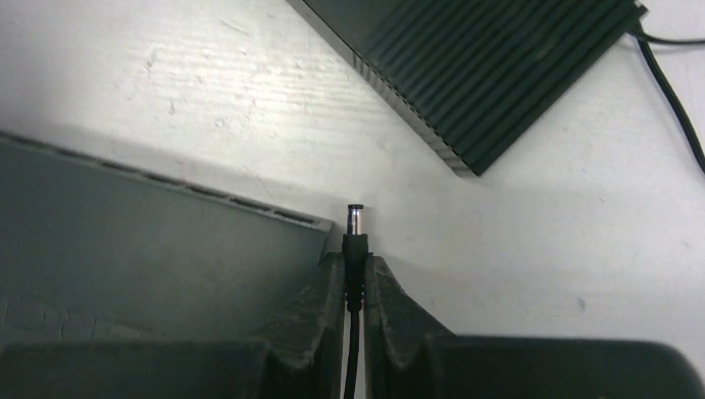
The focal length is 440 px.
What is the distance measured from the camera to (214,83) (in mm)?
151

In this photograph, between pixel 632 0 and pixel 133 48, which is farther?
pixel 133 48

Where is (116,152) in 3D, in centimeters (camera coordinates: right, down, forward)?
(-8.1, -1.6, 15.4)

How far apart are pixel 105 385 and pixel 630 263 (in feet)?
0.550

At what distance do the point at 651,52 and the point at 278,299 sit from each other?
0.149m

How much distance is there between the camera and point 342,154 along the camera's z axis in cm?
15.2

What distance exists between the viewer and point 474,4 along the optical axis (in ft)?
0.394

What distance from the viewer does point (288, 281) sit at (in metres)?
0.148

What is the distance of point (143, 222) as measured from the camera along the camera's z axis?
141 millimetres

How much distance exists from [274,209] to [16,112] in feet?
0.311

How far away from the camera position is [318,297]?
0.102 metres

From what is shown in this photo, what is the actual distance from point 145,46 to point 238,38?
0.103 feet

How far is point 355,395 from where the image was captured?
157 mm

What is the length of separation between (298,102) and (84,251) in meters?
0.083

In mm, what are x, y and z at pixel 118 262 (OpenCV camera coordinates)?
(-74, 20, 141)

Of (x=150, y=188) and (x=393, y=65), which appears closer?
(x=393, y=65)

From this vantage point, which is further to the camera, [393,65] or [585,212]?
[585,212]

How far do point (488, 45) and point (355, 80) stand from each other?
46 millimetres

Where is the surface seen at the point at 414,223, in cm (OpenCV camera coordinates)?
(2.2, 0.9, 15.3)

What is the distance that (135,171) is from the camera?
153mm

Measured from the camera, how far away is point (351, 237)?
141 millimetres
